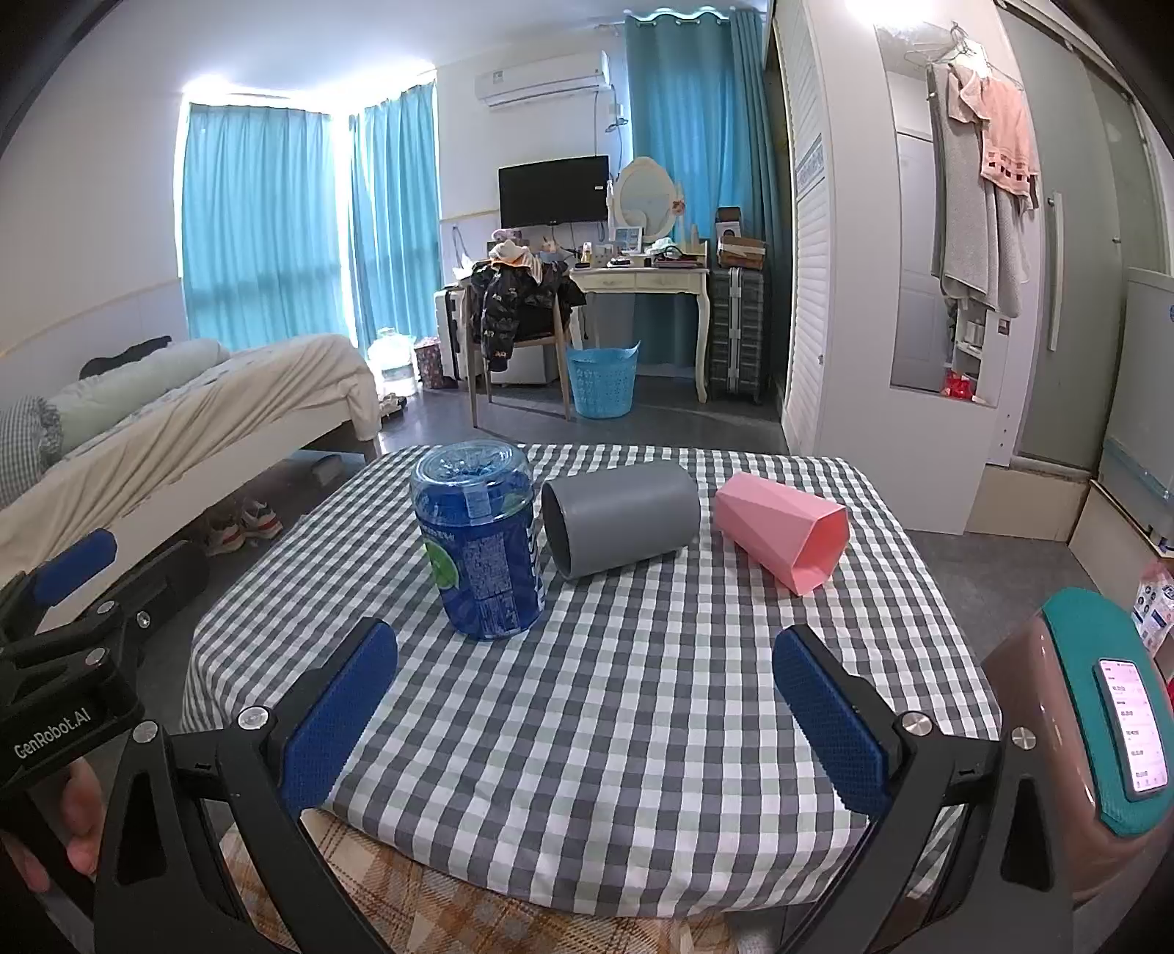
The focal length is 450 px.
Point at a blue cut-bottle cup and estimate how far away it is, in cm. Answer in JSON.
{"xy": [481, 543], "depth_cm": 23.6}
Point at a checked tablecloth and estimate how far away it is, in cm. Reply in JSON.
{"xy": [587, 734], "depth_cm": 20.9}
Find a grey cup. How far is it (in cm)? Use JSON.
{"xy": [624, 517], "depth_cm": 30.1}
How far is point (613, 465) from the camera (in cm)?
48.9
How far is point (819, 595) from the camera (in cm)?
28.8
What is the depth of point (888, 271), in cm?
87.7
